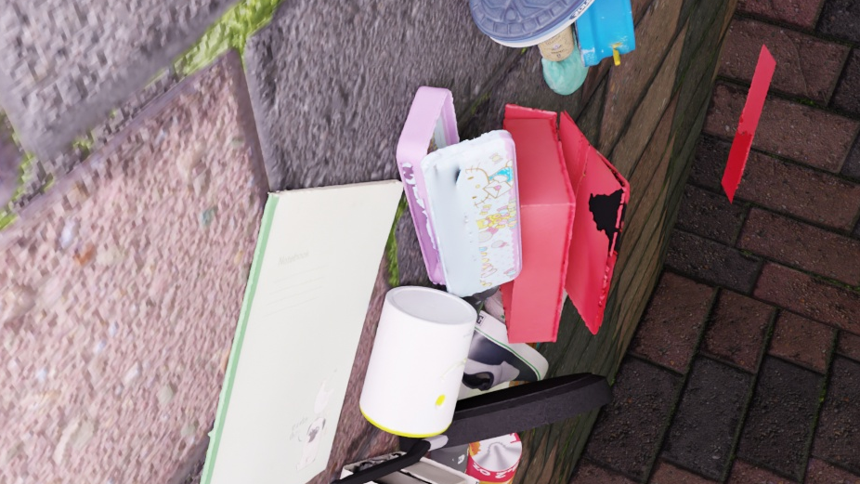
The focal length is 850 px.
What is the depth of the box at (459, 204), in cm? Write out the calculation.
Endpoints: (447, 89), (464, 296)
Actual size: about 17.1 cm
Size in the image = sqrt((464 - 447)^2 + (296 - 89)^2) = 208 px
Depth = focal length * actual size / size in the image = 850 * 17.1 / 208 = 69.9 cm
